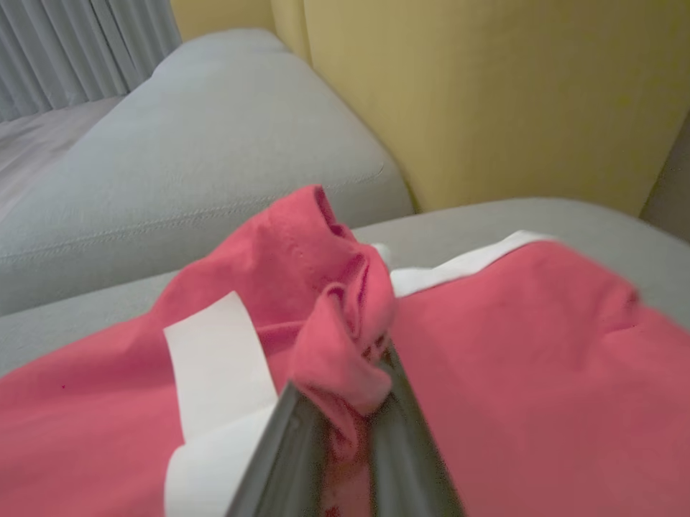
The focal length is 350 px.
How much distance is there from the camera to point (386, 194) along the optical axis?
46.6 cm

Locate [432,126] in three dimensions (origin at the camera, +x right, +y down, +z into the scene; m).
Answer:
(0.103, -0.156, 0.433)

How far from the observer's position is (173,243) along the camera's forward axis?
415 millimetres

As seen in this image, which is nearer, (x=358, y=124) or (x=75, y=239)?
(x=75, y=239)

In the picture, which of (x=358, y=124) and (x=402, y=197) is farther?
(x=358, y=124)

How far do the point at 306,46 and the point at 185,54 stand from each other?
608 millimetres

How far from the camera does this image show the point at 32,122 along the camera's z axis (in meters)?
2.58

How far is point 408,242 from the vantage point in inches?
11.19

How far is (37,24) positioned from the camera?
2.57 m

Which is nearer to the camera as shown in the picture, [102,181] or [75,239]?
[75,239]

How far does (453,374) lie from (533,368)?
0.095 feet

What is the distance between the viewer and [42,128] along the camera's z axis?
2363mm

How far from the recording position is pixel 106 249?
1.330ft

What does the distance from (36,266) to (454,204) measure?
1.630 ft

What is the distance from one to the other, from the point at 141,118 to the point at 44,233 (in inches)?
13.32

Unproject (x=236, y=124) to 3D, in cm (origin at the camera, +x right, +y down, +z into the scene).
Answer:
(-16.7, -20.7, 56.4)

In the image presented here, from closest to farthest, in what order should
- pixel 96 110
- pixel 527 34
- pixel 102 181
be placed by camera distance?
pixel 527 34, pixel 102 181, pixel 96 110

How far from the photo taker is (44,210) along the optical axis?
429 millimetres

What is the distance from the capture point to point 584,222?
0.954 ft

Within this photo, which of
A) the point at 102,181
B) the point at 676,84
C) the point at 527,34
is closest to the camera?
the point at 527,34

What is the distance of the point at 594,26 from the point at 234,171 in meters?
0.39

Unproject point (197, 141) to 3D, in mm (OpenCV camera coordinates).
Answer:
(-211, -168, 519)

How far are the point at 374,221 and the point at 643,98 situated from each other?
312 millimetres
